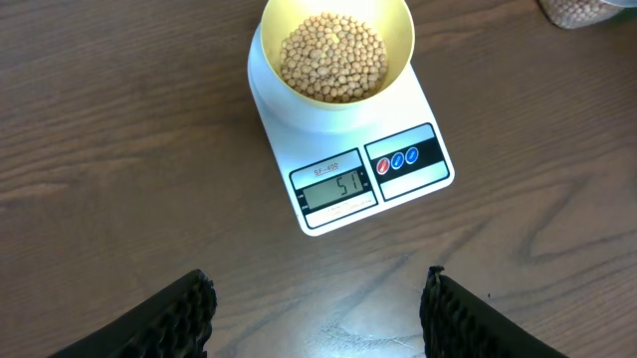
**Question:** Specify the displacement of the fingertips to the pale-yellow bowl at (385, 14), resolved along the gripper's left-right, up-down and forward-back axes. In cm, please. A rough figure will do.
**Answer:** 5 centimetres to the right; 8 centimetres up; 23 centimetres forward.

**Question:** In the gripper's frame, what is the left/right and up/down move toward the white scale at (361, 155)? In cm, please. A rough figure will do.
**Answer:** 4 centimetres to the right; 4 centimetres down.

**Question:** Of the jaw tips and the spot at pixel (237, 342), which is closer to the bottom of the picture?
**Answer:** The spot at pixel (237, 342).

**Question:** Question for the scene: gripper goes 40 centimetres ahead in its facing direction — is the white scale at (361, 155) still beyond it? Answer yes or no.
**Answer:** No.

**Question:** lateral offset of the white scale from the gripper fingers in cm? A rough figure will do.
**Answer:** 4 centimetres to the right.

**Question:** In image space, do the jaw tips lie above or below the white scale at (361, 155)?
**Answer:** Below.

